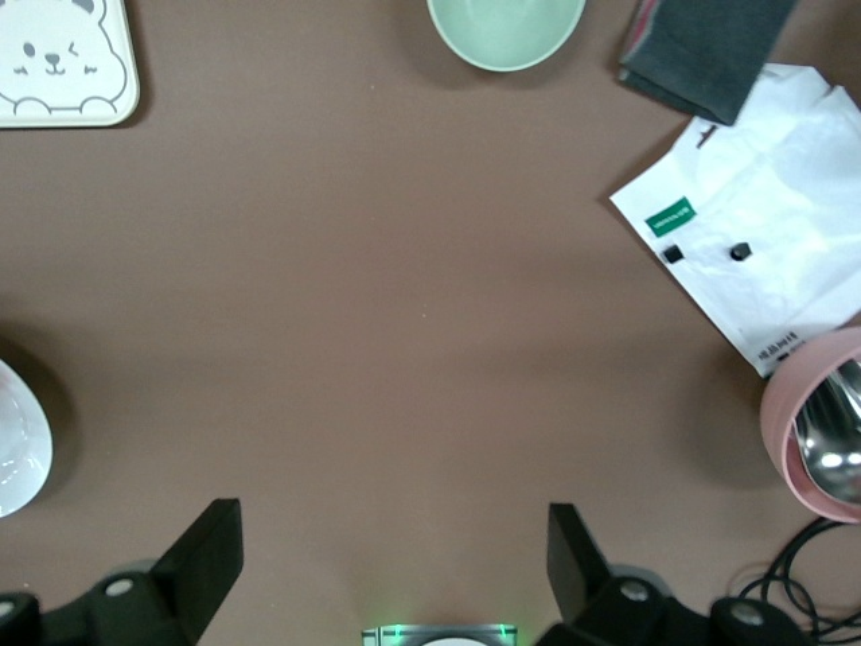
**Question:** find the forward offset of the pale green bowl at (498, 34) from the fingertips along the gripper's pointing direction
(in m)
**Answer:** Close to 0.300m.

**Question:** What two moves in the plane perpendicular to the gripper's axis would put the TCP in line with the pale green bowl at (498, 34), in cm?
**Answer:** Go 6.7cm right and 27.0cm up.

